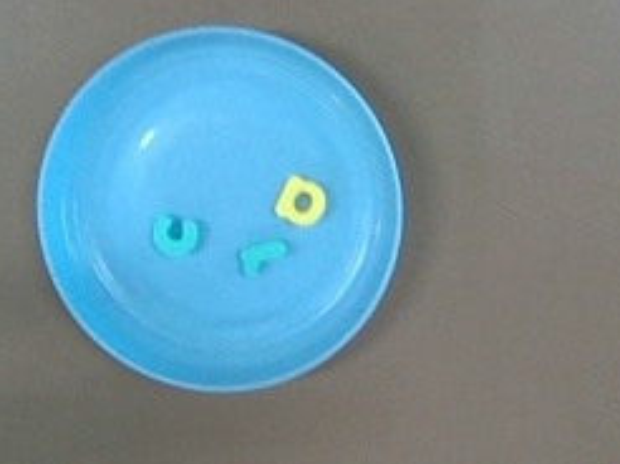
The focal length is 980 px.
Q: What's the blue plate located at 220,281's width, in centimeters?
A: roughly 19.7 cm
